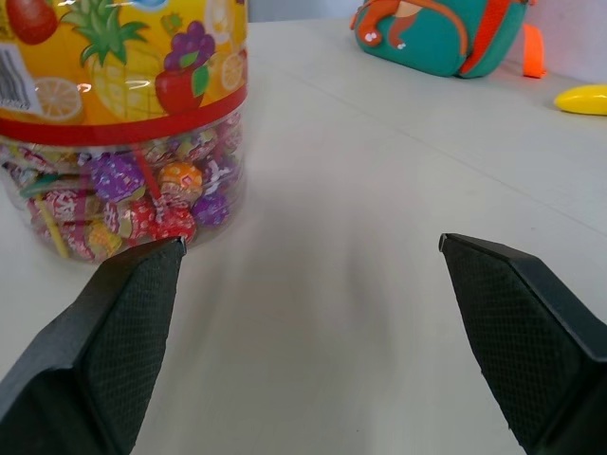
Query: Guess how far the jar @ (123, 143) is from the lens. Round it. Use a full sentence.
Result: Relative to the camera, the jar @ (123, 143) sits at a depth of 16 centimetres.
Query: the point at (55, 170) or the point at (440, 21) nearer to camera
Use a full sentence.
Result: From the camera's viewpoint, the closer of the point at (55, 170) and the point at (440, 21) is the point at (55, 170).
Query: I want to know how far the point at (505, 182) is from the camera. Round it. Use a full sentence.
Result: The distance from the camera to the point at (505, 182) is 30 centimetres.
